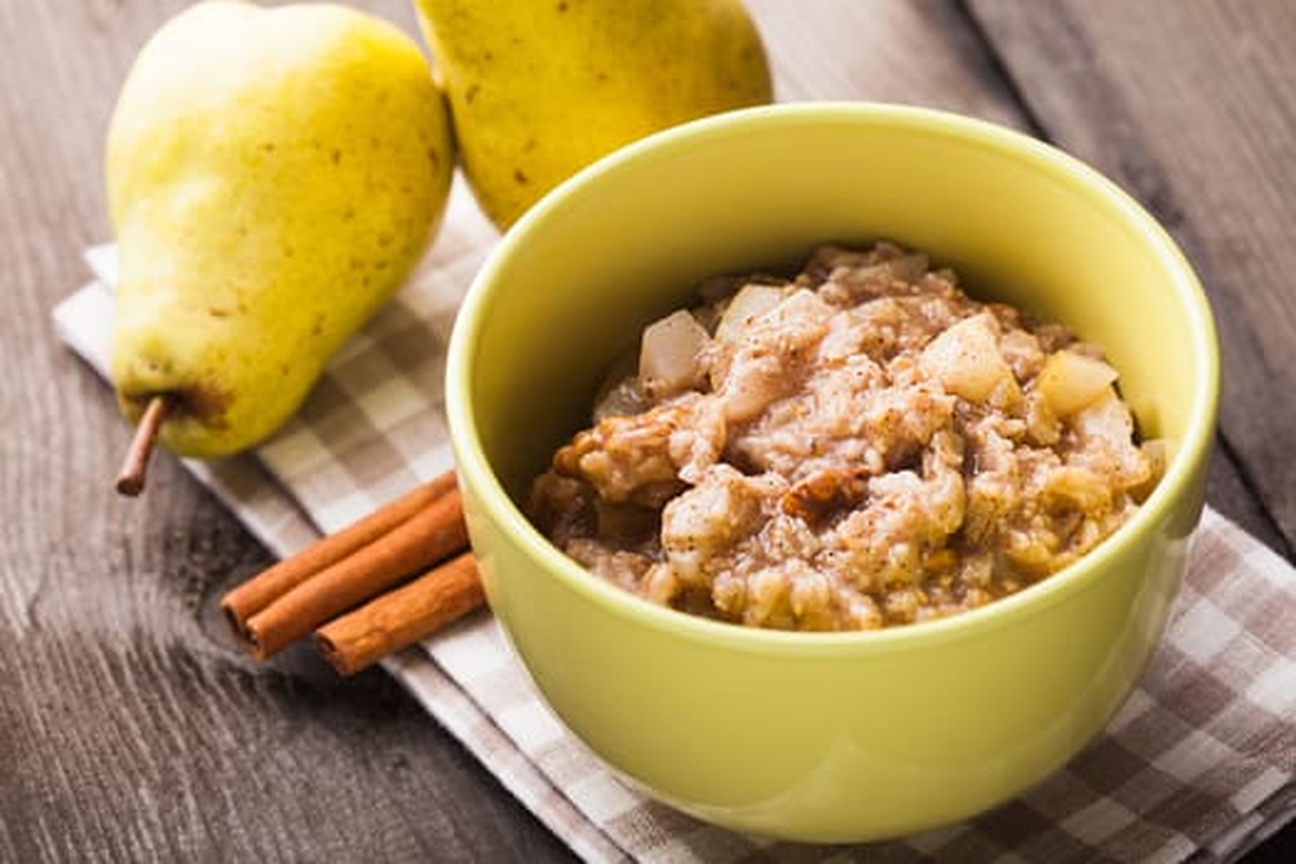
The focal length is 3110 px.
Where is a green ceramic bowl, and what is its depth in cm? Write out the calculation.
Location: (825, 689)
Edges: (803, 104), (855, 838)
Span in pixels = sqrt((855 - 803)^2 + (838 - 104)^2) = 736 px
Actual span ≈ 13.3 cm
Depth = focal length * actual span / span in pixels = 3110 * 13.3 / 736 = 56.2 cm
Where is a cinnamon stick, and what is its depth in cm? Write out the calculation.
Location: (327, 554)
Edges: (225, 615), (452, 477)
Span in pixels = sqrt((452 - 225)^2 + (615 - 477)^2) = 266 px
Actual span ≈ 5.6 cm
Depth = focal length * actual span / span in pixels = 3110 * 5.6 / 266 = 65.5 cm
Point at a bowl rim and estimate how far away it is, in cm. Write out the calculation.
Location: (889, 635)
Edges: (452, 406), (1215, 354)
Span in pixels = sqrt((1215 - 452)^2 + (406 - 354)^2) = 765 px
Actual span ≈ 13.5 cm
Depth = focal length * actual span / span in pixels = 3110 * 13.5 / 765 = 54.9 cm
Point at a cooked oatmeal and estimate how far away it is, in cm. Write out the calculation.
Location: (847, 450)
Edges: (536, 480), (1154, 445)
Span in pixels = sqrt((1154 - 536)^2 + (480 - 445)^2) = 619 px
Actual span ≈ 11.3 cm
Depth = focal length * actual span / span in pixels = 3110 * 11.3 / 619 = 56.8 cm
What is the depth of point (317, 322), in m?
0.683
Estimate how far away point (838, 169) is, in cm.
61.4
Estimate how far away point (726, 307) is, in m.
0.612
